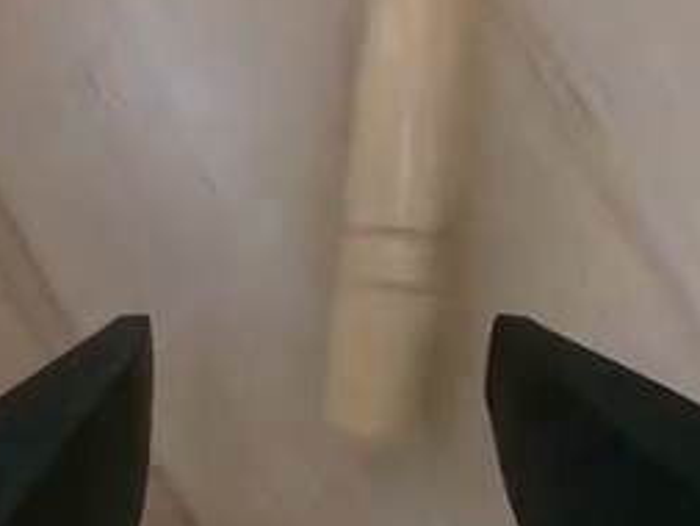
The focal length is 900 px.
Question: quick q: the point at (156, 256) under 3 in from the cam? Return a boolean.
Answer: false

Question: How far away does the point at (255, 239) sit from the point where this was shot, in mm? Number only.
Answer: 136

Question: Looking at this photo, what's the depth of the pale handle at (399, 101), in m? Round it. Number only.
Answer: 0.14

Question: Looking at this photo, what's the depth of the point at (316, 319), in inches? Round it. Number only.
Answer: 5

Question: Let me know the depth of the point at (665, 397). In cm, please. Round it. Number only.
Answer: 9

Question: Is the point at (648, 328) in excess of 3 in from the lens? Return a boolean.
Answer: true

